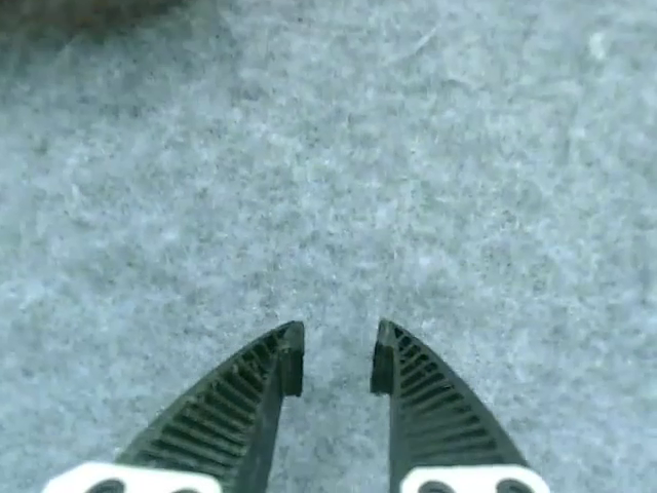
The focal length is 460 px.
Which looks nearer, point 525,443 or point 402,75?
point 525,443

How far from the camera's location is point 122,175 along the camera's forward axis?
0.156 meters

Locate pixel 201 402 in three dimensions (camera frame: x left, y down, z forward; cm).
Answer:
(2.7, 3.1, 9.2)

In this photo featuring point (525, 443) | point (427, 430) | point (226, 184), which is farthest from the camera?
point (226, 184)

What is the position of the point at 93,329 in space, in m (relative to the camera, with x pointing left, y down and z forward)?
(0.078, 0.026, 0.147)

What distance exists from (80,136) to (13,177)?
2.7 cm

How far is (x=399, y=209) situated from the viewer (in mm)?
145

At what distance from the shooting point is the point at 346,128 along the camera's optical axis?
152 mm

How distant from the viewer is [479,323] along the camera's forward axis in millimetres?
137

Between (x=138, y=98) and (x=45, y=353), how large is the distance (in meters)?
0.089

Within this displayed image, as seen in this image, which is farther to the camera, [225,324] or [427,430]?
[225,324]

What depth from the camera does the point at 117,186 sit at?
0.155m

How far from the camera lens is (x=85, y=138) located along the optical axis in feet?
0.524

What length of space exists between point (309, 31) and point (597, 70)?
95mm

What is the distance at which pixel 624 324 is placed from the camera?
0.437 feet

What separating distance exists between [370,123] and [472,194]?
0.040 meters

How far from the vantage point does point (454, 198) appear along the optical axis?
0.472ft

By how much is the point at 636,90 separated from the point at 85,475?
173 mm

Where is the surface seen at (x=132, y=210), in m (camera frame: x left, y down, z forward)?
(0.068, -0.012, 0.153)

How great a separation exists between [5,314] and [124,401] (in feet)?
0.165

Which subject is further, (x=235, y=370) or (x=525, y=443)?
(x=525, y=443)

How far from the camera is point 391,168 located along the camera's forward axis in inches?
5.81

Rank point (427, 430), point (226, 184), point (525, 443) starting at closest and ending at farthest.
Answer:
1. point (427, 430)
2. point (525, 443)
3. point (226, 184)
